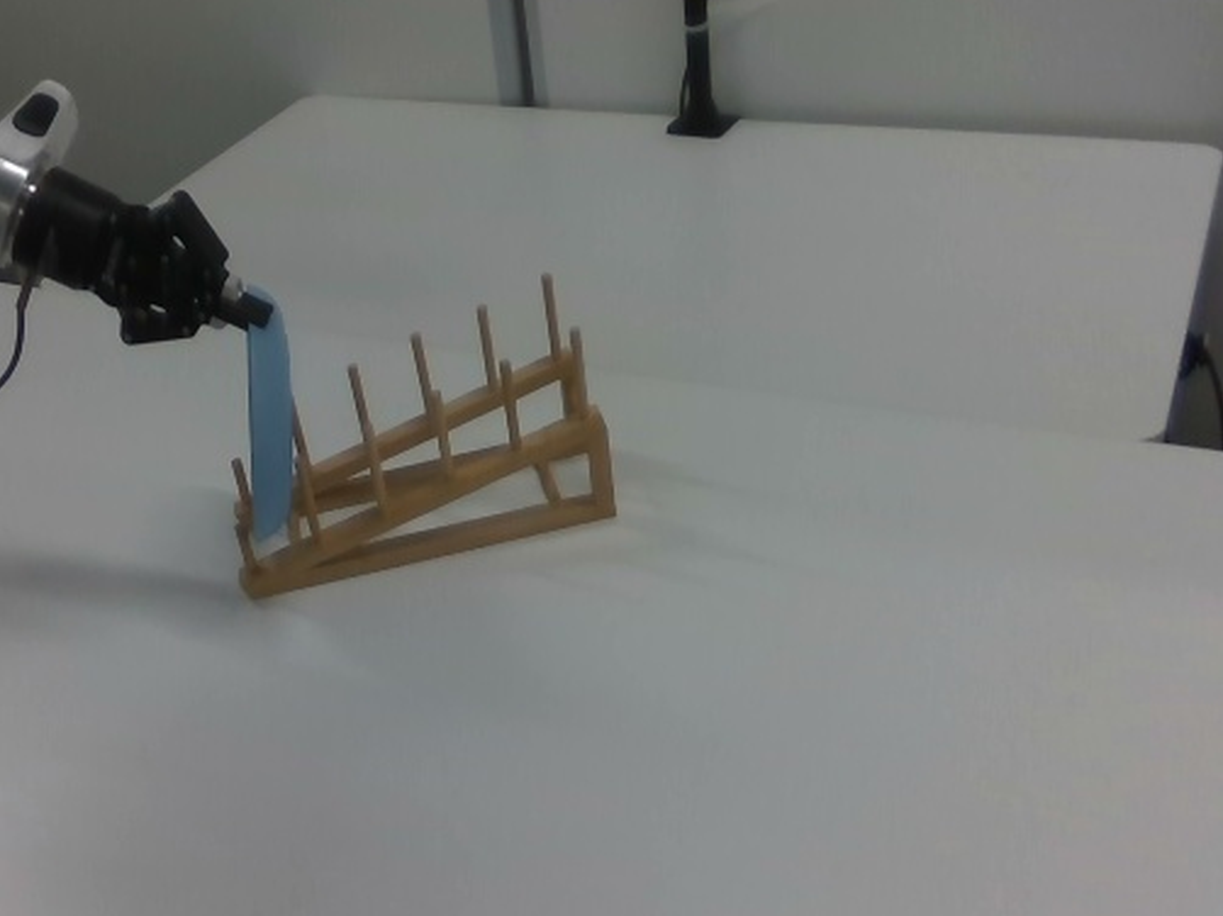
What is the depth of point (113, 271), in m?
1.05
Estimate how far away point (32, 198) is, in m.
1.02
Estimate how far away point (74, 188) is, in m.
1.03
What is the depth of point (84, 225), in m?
1.02
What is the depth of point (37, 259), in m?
1.03
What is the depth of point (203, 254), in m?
1.03
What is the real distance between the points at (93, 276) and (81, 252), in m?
0.04
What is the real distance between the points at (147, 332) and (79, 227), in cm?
9.8
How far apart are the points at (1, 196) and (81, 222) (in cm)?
5.5
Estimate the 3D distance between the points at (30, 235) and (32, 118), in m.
0.08
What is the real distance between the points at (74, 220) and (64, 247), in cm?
2.0
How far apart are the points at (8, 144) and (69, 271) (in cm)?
9.4
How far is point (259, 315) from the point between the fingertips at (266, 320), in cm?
1.3
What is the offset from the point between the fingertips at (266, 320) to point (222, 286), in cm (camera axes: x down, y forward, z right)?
-2.3, -1.9, -2.8
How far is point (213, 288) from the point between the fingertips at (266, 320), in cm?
4.7
